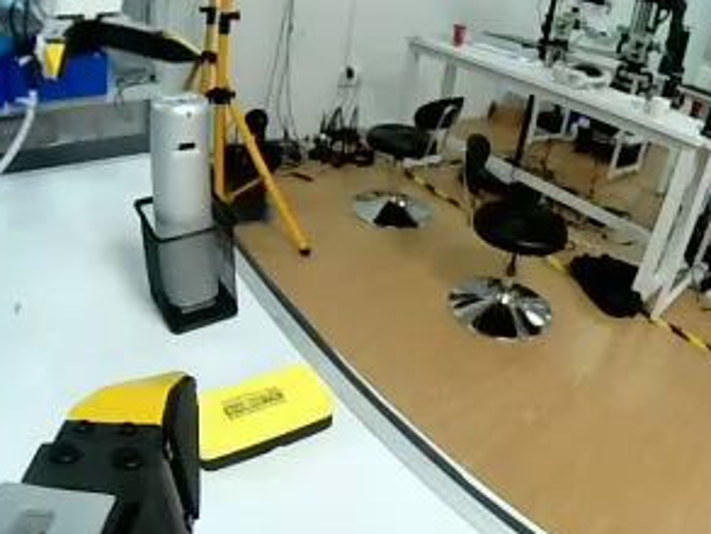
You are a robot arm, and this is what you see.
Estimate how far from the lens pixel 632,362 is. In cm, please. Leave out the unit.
155.6
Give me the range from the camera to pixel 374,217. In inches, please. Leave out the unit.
91.7
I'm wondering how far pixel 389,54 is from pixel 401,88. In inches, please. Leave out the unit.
10.3
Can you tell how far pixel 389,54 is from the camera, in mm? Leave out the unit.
3031
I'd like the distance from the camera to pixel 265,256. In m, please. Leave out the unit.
1.999
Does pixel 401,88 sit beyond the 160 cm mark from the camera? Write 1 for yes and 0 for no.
1
